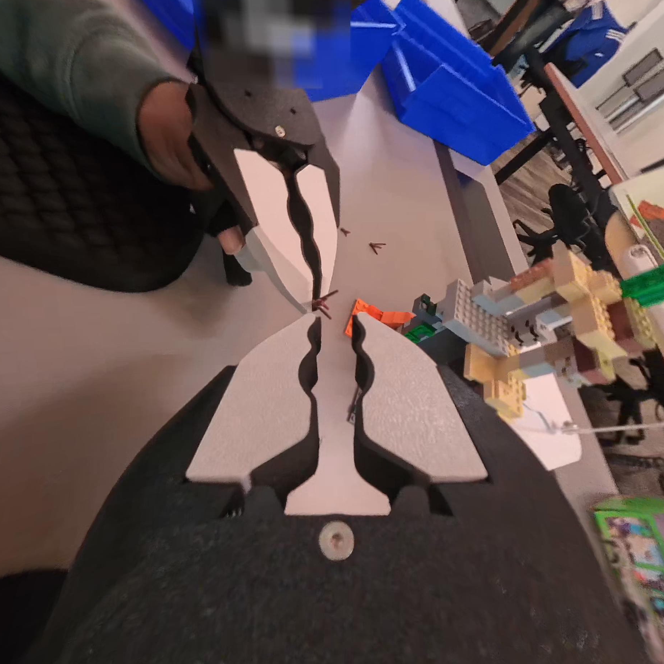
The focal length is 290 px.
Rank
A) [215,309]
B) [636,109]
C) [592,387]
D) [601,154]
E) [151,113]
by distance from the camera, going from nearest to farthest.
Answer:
[151,113], [215,309], [601,154], [592,387], [636,109]

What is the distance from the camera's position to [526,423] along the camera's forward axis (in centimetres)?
37.2

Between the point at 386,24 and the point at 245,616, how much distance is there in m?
0.584

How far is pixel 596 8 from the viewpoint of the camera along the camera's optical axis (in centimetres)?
292.2

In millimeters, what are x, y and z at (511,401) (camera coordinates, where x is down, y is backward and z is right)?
(53, -220, 139)

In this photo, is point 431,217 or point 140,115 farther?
point 431,217

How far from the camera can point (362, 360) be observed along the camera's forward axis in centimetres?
10.0

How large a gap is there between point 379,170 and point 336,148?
75mm

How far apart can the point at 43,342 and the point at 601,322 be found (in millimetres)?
353

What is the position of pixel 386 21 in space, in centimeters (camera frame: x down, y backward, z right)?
(-46.0, -43.6, 8.3)

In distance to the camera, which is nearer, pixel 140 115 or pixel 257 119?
pixel 257 119

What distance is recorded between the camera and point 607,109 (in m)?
3.764

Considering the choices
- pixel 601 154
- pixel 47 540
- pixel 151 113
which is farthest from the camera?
pixel 601 154

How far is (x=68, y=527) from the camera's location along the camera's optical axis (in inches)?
6.24

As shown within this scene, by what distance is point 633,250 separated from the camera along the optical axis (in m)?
0.299

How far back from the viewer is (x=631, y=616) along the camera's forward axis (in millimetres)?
324

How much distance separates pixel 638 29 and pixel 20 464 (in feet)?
19.167

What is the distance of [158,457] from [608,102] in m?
5.952

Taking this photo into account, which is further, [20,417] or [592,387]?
[592,387]

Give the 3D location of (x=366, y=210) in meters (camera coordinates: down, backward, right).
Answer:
(-0.163, -0.393, 0.048)

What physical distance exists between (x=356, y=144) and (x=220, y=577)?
1.689 feet

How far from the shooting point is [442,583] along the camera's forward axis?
0.144ft

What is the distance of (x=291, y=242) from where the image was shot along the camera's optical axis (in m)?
0.165
